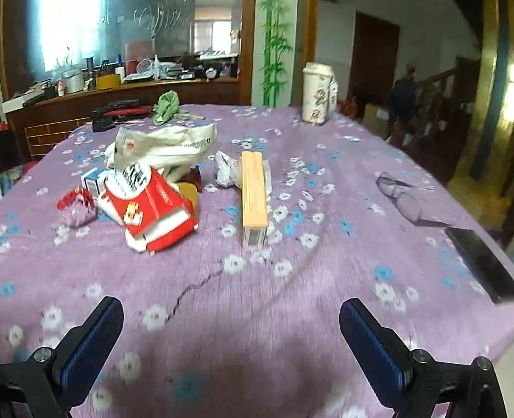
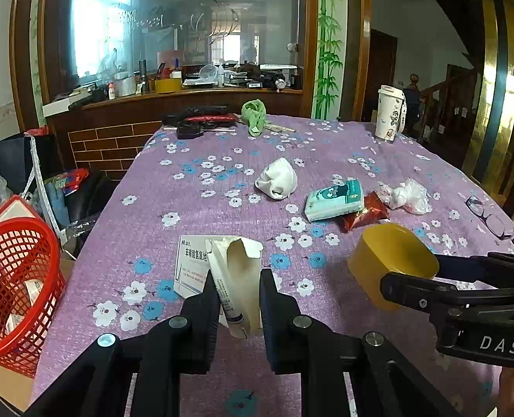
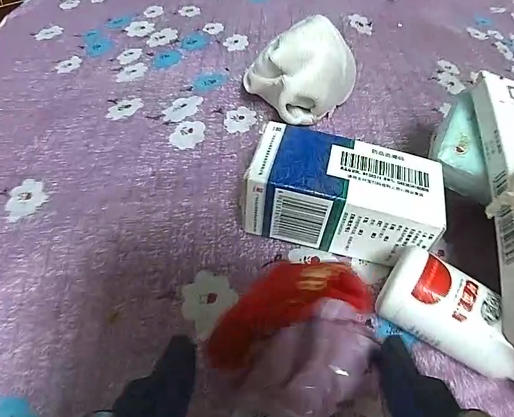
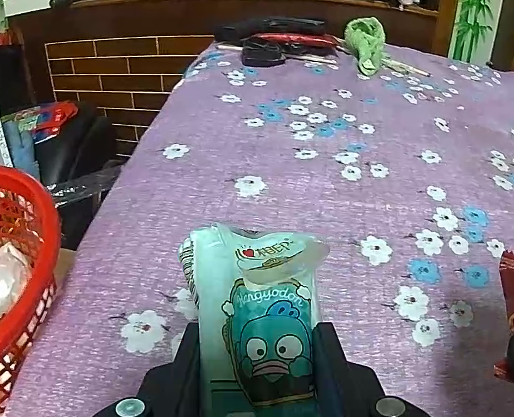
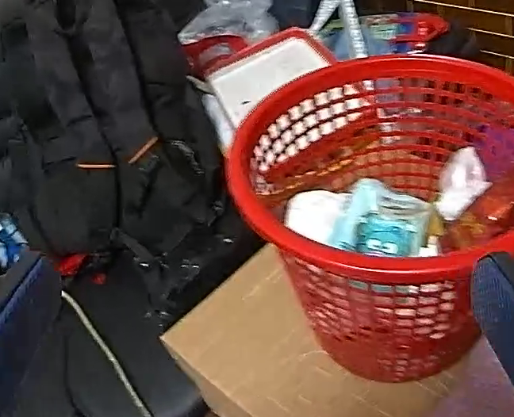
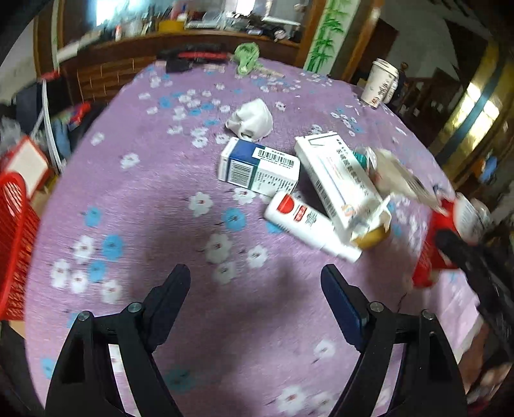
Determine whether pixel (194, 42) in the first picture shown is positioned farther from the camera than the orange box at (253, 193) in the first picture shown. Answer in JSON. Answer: {"value": true}
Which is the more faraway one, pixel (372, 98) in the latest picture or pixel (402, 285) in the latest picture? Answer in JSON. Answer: {"value": "pixel (372, 98) in the latest picture"}
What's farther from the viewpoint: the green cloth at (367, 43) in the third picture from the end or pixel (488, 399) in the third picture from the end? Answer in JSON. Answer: {"value": "green cloth at (367, 43) in the third picture from the end"}
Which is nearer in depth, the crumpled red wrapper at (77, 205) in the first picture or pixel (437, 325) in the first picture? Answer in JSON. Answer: {"value": "pixel (437, 325) in the first picture"}
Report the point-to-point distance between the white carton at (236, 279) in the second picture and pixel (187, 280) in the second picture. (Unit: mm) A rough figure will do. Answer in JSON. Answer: {"value_mm": 60}
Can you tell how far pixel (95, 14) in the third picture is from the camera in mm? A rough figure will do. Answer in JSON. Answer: {"value_mm": 292}
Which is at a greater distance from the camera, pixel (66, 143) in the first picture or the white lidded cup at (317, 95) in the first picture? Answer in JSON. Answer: {"value": "white lidded cup at (317, 95) in the first picture"}
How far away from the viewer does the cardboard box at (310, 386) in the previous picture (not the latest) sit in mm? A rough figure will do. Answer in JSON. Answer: {"value_mm": 359}
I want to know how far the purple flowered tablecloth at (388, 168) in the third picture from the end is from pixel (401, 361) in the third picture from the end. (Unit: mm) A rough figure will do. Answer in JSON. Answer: {"value_mm": 197}
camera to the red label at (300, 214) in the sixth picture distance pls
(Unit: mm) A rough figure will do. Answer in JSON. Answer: {"value_mm": 167}
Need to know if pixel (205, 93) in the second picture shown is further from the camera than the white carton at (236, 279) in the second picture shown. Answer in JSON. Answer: {"value": true}
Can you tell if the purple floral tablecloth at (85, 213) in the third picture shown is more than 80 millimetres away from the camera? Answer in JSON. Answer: {"value": true}
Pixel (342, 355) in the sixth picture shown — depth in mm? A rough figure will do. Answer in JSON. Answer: {"value_mm": 127}
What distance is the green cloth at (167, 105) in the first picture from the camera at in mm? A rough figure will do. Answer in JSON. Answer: {"value_mm": 678}
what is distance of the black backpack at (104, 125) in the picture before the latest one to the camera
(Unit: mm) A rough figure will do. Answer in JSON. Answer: {"value_mm": 745}
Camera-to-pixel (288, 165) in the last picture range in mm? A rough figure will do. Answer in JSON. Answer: {"value_mm": 186}
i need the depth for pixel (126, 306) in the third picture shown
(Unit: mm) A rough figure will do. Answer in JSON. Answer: {"value_mm": 144}
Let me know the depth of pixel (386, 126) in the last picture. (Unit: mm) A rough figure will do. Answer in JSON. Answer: {"value_mm": 447}
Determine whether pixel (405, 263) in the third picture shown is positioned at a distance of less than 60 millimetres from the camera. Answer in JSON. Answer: {"value": false}
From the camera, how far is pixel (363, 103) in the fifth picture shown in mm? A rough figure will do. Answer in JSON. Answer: {"value_mm": 361}
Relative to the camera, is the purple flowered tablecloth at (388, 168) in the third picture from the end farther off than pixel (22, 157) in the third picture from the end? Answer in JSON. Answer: {"value": false}
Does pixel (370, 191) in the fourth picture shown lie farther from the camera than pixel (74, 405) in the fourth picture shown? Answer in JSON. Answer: {"value": true}
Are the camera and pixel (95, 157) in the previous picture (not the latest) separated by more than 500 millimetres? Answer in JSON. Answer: {"value": true}
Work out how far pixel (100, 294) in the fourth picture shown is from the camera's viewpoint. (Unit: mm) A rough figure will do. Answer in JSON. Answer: {"value_mm": 208}
